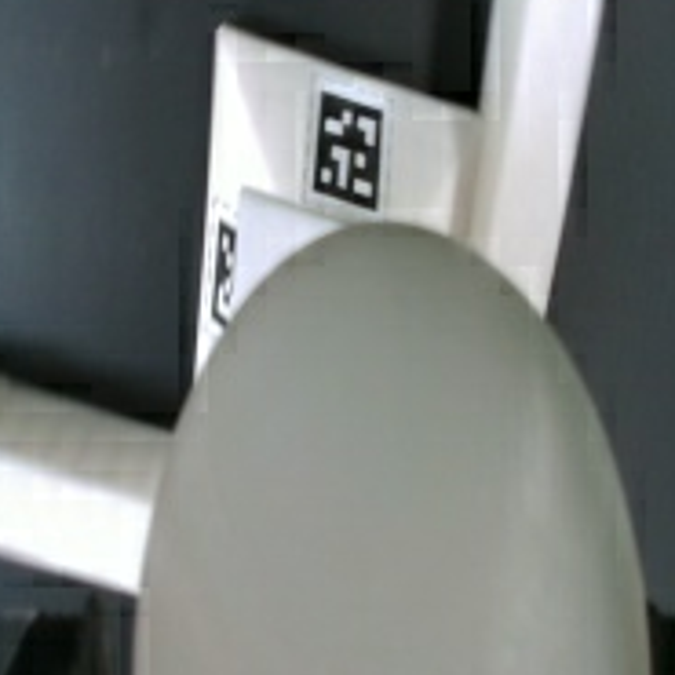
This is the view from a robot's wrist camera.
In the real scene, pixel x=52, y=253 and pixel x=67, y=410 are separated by 3 cm, point to point.
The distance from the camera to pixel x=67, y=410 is 21 cm.
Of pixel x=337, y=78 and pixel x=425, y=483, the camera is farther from pixel x=337, y=78.
